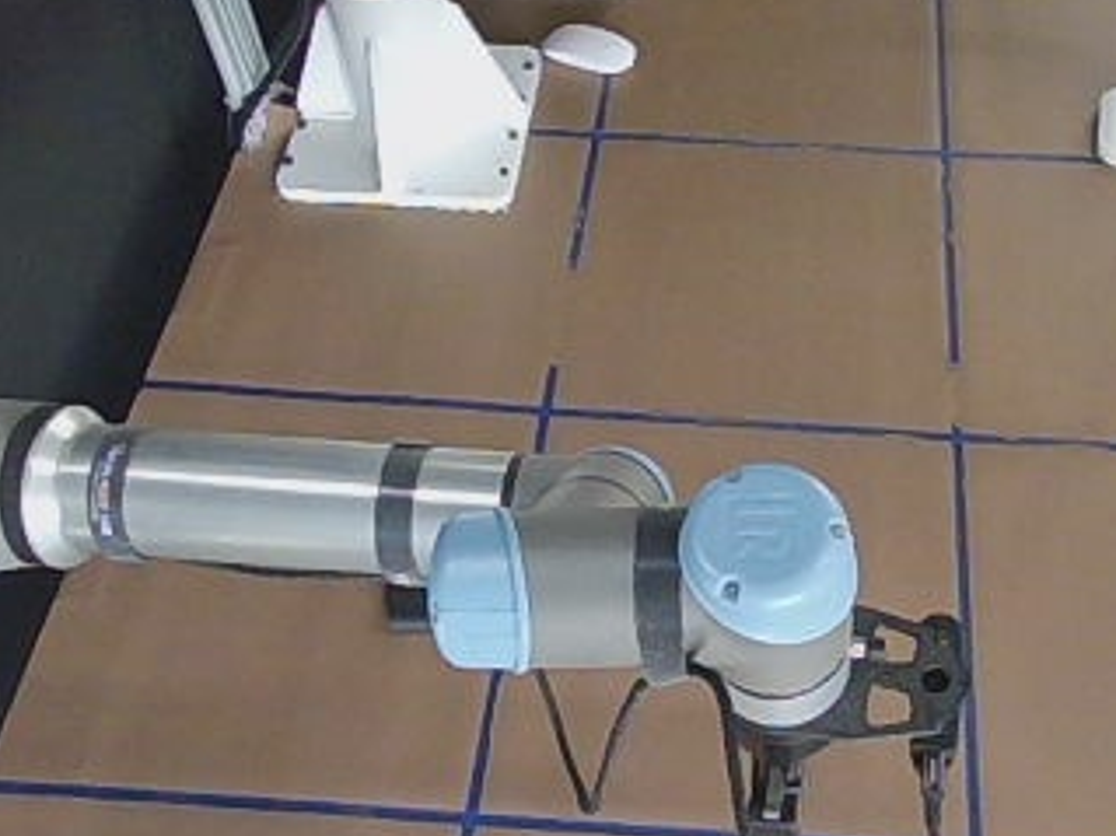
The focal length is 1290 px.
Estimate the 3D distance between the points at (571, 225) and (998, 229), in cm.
46.3
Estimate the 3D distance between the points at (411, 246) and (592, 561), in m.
0.896
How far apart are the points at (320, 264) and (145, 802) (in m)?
0.587
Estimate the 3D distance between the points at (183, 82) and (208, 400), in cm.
45.7
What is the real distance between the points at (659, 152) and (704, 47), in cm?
19.7
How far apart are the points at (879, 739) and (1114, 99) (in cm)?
107.6
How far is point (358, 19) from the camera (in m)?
1.310
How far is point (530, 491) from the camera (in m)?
0.707
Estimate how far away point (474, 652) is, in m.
0.590
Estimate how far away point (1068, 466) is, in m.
1.219
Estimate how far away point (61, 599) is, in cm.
113.6
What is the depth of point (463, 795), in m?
1.034
